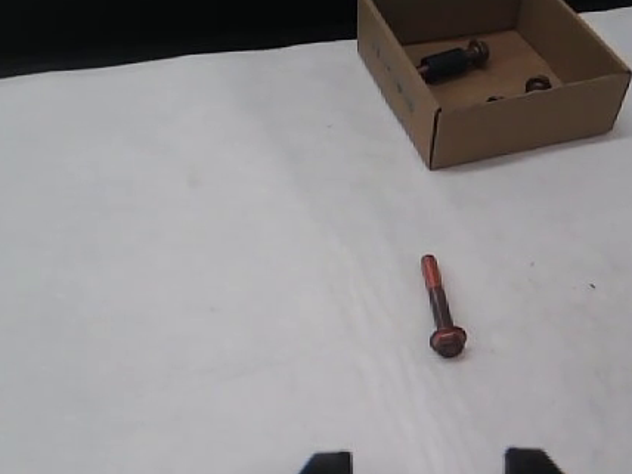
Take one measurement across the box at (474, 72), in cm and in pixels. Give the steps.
Actual size ≈ 17.6 cm
Endpoints: (375, 82), (621, 59)
Size in the image = √((621 - 375)² + (82 - 59)²) = 247 px
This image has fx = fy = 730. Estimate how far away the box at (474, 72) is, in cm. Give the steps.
Depth = focal length × actual size / size in the image = 730 × 17.6 / 247 = 52.0 cm
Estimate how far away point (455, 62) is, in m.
0.556
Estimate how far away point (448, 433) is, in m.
0.364
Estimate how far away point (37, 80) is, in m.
0.517
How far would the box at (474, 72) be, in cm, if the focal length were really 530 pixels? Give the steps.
Depth = focal length × actual size / size in the image = 530 × 17.6 / 247 = 37.8 cm
